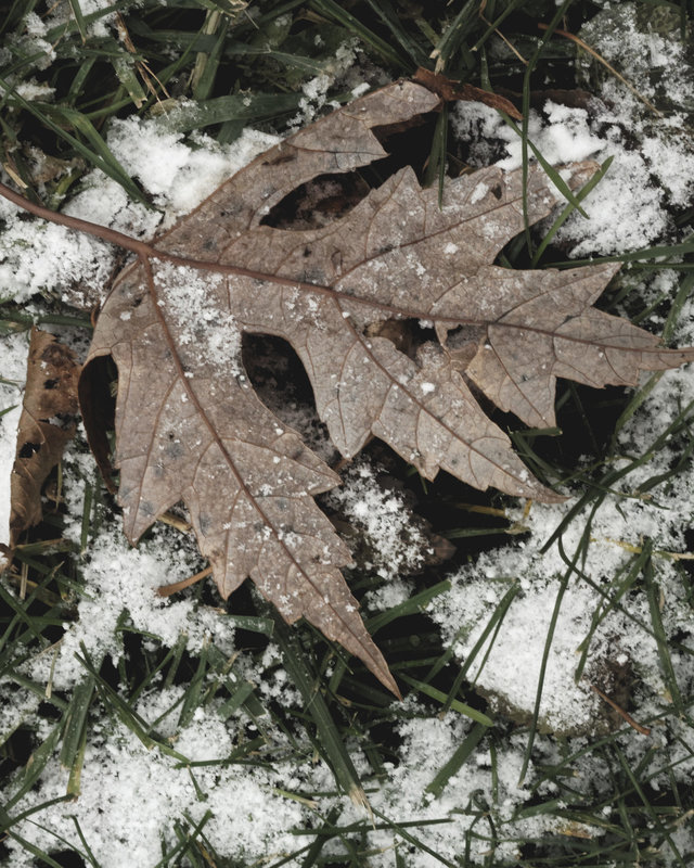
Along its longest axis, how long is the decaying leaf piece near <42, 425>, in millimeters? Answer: That's around 35 mm.
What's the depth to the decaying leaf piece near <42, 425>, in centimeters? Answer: The depth is 15.4 cm.
